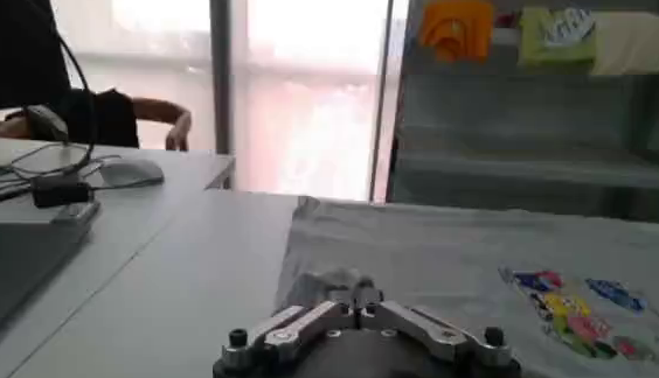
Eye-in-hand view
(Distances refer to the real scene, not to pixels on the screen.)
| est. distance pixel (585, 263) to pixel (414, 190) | 105.5 centimetres |
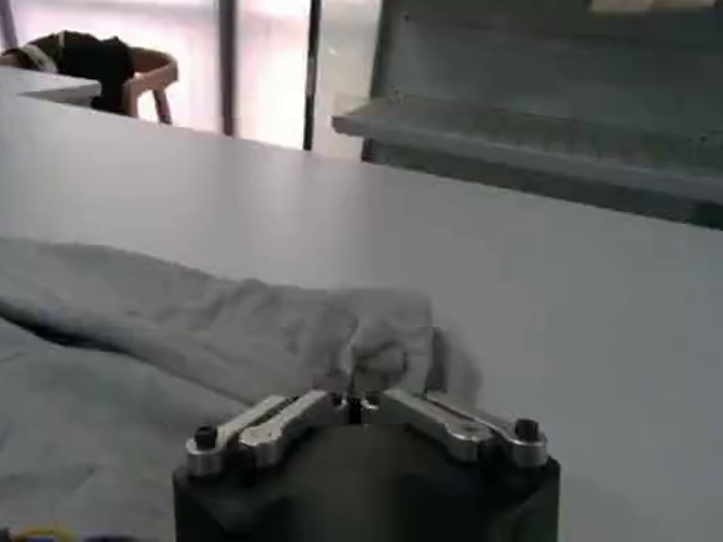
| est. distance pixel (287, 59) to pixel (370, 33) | 41.4 centimetres |
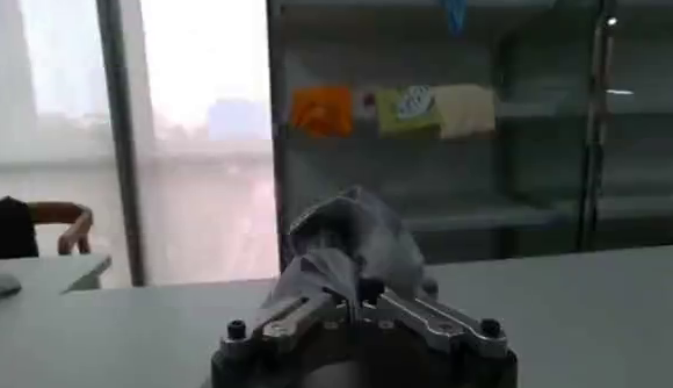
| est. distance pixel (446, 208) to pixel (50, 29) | 174.7 centimetres |
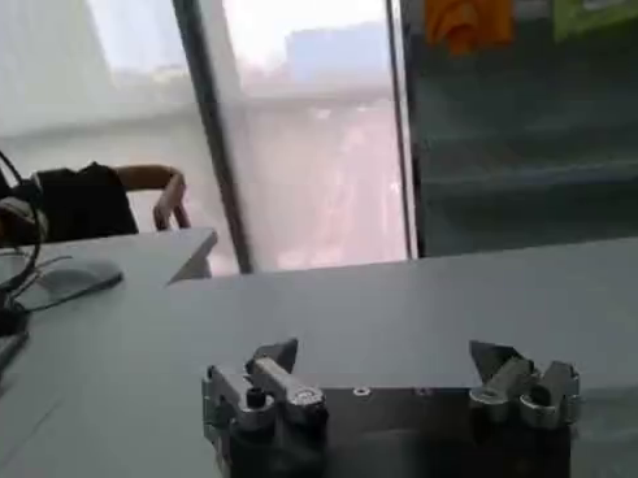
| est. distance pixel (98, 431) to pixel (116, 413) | 1.8 centimetres |
